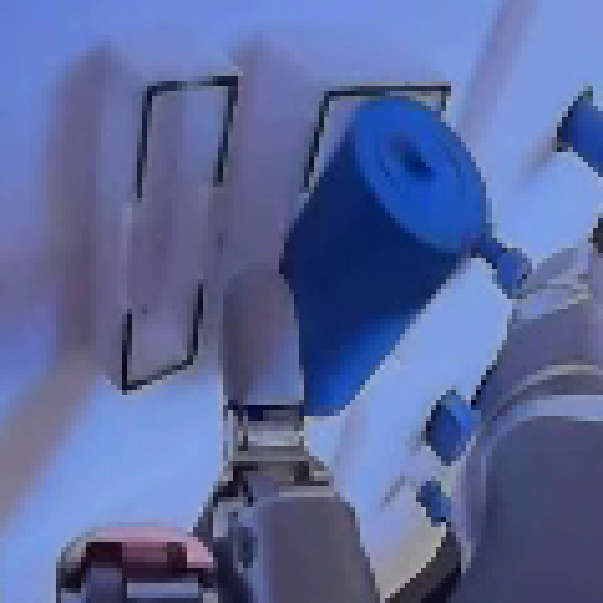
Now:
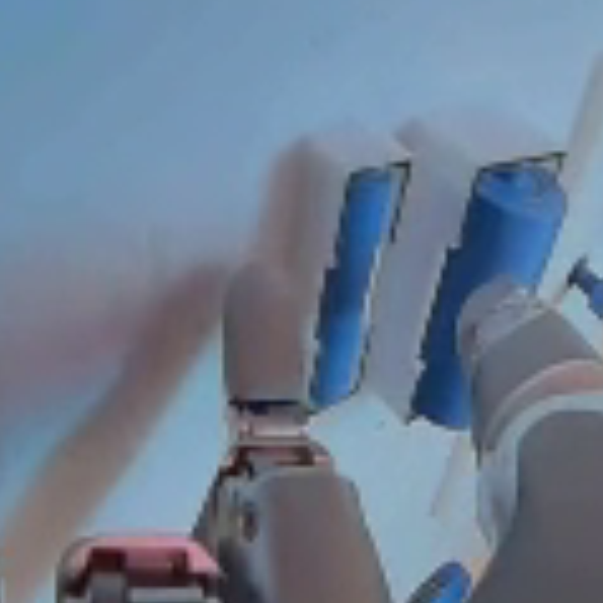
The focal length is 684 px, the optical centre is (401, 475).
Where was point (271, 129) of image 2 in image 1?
[59, 29]
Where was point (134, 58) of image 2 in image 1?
out of view
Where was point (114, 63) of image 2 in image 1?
out of view
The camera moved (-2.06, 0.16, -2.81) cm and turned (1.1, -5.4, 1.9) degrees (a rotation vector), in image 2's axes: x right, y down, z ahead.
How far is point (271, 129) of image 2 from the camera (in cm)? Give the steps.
Match in image 1: (59, 29)
Lens distortion: too large to triangulate
Estimated depth ≈ 12.3 cm
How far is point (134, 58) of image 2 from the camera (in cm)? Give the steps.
Match in image 1: out of view, so can't triangulate
Estimated depth ≈ 9.5 cm
